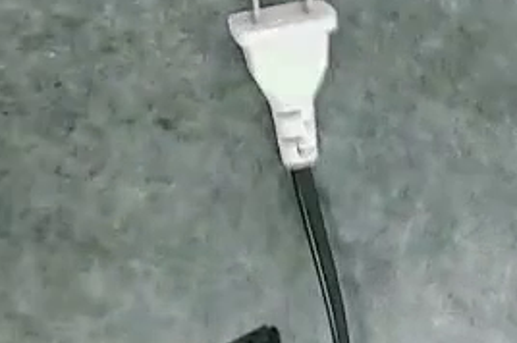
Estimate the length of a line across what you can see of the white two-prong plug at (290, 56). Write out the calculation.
True size ~ 2.0 cm
Edges: (251, 72), (328, 41)
Size in the image = sqrt((328 - 251)**2 + (72 - 41)**2) = 83 px
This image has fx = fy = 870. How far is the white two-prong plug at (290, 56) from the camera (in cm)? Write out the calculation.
Depth = focal length * true size / size in the image = 870 * 2.0 / 83 = 21.0 cm
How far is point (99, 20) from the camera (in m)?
0.20
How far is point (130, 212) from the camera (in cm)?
21.8
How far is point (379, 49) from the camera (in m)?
0.22
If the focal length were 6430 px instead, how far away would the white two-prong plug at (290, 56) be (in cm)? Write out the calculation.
Depth = focal length * true size / size in the image = 6430 * 2.0 / 83 = 154.9 cm
